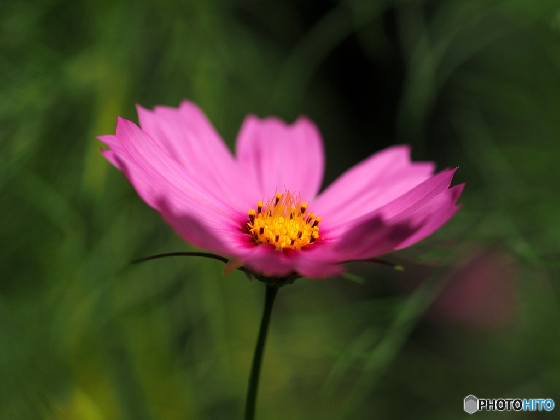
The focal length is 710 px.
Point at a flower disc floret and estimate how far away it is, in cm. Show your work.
Position in the image: (283, 223)
Edge pixels: (249, 218), (319, 227)
Size in pixels = √((319 − 249)² + (227 − 218)²) = 71 px
True size ≈ 1.4 cm
Distance from the camera = focal length × true size ÷ size in pixels = 710 × 1.4 ÷ 71 = 14.0 cm
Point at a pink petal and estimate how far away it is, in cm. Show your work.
Position in the image: (393, 223)
Edge pixels: (311, 258), (464, 185)
Size in pixels = √((464 − 311)² + (258 − 185)²) = 170 px
True size ≈ 2.9 cm
Distance from the camera = focal length × true size ÷ size in pixels = 710 × 2.9 ÷ 170 = 12.1 cm
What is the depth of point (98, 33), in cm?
19.3
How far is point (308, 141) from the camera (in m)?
0.169
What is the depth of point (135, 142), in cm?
12.3
